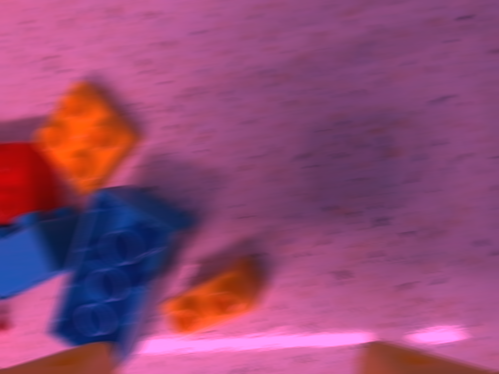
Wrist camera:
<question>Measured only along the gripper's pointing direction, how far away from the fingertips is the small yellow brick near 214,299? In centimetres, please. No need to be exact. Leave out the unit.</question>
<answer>3</answer>
